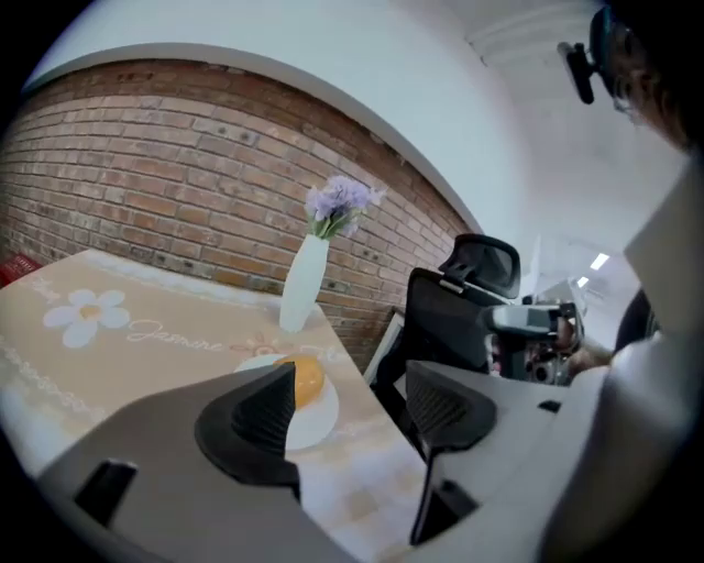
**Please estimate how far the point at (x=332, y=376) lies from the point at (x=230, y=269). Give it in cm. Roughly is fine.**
52

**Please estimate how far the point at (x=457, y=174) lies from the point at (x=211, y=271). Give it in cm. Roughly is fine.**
117

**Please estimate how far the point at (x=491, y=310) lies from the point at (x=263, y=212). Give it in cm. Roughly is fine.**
65

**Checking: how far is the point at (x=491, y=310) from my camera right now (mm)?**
155

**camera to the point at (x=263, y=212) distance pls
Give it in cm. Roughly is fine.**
51

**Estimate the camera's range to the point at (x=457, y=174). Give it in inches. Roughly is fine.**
27

